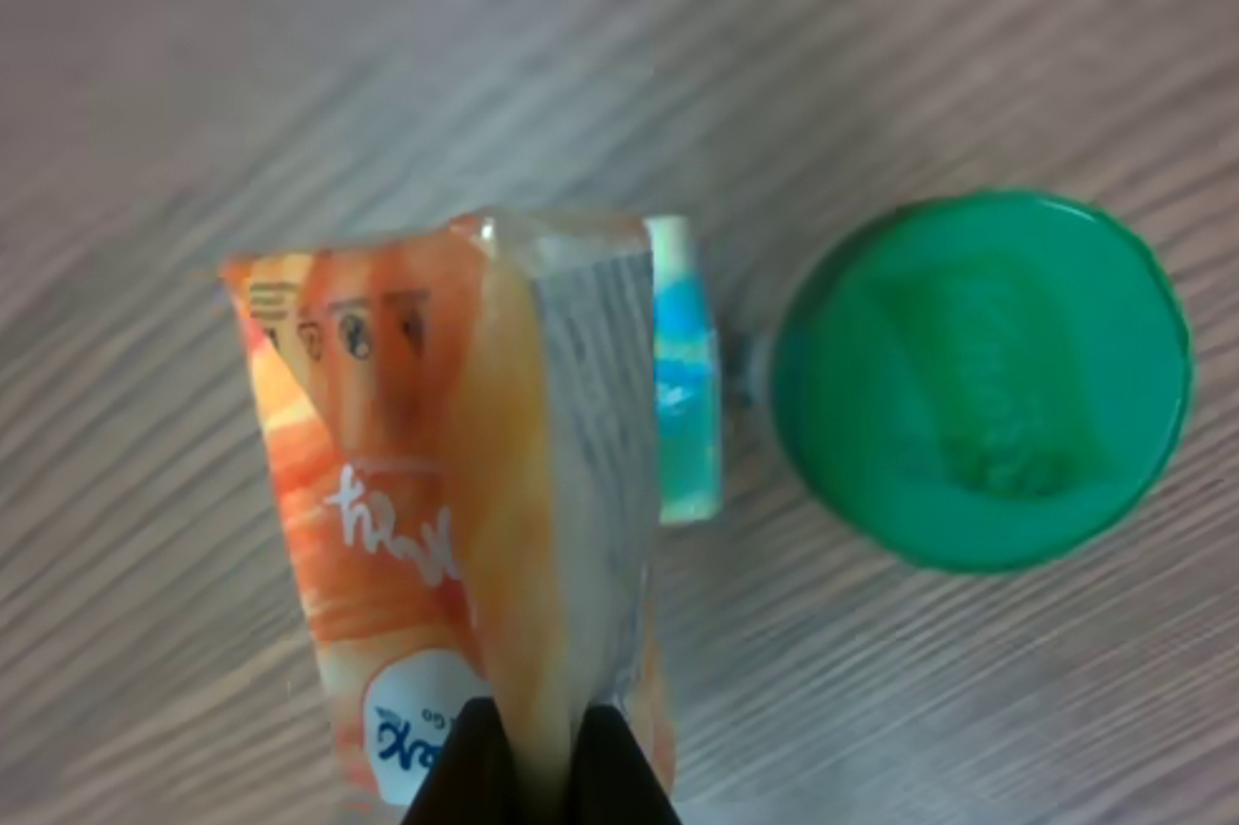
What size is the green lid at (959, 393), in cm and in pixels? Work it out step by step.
Real size ~ 6.5 cm
Opposite edges: (812, 483), (1162, 272)
Apparent size = sqrt((1162 - 812)**2 + (483 - 272)**2) = 409 px
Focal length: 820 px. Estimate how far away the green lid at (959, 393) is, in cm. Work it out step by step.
Distance = focal length * real size / apparent size = 820 * 6.5 / 409 = 13.0 cm
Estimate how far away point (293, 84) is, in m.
0.212
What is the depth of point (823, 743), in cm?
23.8
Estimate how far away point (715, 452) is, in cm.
19.9
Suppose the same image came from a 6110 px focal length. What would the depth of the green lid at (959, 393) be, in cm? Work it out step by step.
Distance = focal length * real size / apparent size = 6110 * 6.5 / 409 = 97.1 cm
